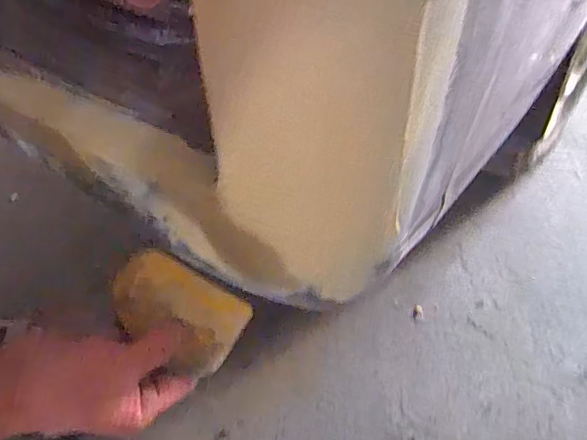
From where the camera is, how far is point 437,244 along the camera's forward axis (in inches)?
35.26

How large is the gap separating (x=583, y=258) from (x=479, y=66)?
0.732 meters

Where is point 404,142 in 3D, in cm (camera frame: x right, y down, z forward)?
(6.8, -4.8, 29.2)

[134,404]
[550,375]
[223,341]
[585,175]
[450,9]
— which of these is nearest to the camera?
[450,9]

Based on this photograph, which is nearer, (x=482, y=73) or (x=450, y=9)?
(x=450, y=9)

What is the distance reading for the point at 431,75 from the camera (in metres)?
0.263

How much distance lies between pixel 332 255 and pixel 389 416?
469mm

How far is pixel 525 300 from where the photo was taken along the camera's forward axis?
837 millimetres

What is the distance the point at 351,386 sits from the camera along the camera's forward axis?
0.762 meters

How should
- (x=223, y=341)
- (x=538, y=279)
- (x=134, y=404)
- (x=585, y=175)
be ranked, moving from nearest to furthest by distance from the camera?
1. (x=134, y=404)
2. (x=223, y=341)
3. (x=538, y=279)
4. (x=585, y=175)

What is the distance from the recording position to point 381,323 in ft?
2.700

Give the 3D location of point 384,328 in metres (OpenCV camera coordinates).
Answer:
(0.157, 0.188, 0.817)

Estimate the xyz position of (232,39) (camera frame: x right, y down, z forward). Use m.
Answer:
(-0.035, -0.105, 0.274)

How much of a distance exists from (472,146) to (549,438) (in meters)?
0.520

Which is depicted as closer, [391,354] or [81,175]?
[81,175]

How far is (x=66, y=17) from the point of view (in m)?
0.499

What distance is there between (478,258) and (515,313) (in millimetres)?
120

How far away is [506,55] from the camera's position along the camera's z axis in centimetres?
34.4

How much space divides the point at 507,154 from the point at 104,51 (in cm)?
77.2

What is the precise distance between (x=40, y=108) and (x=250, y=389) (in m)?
0.518

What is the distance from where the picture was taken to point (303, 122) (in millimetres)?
303

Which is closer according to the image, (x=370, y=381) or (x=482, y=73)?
(x=482, y=73)

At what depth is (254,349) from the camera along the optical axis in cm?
80.2
